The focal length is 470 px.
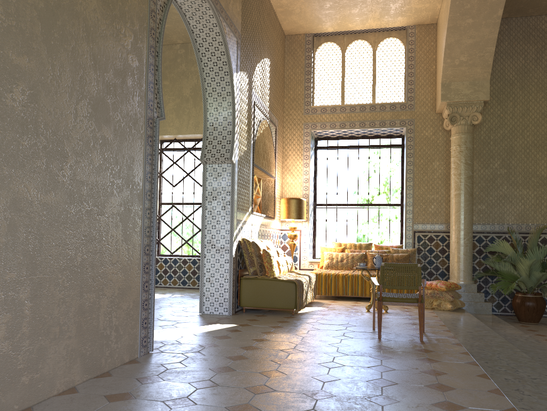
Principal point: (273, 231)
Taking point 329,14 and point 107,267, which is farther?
point 329,14

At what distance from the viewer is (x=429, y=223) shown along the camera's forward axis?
13.6m

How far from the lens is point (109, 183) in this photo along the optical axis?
528cm

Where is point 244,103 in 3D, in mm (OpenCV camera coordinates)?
(-632, -2847, 10460)

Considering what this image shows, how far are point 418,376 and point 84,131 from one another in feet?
14.7

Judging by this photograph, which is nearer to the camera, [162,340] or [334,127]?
[162,340]

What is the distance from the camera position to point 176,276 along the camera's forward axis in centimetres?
1526

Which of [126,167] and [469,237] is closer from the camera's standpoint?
[126,167]

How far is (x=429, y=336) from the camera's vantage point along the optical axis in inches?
308

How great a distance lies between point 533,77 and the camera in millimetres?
13143

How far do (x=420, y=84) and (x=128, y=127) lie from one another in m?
10.6

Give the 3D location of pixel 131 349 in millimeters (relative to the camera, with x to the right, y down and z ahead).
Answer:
(-1739, 1441, 5799)

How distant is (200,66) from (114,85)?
450cm

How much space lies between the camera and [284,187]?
14.6m

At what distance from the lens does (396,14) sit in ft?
43.5

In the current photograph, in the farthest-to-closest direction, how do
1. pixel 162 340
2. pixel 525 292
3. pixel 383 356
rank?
pixel 525 292
pixel 162 340
pixel 383 356

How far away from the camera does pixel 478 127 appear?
13.4 metres

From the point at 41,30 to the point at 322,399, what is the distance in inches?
166

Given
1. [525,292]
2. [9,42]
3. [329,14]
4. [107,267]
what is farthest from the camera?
[329,14]

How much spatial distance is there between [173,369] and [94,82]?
327cm

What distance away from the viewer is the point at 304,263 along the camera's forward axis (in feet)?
47.2

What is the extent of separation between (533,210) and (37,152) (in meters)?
12.8

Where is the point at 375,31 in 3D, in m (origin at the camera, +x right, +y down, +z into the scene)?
(3.10, -6.07, 14.33)
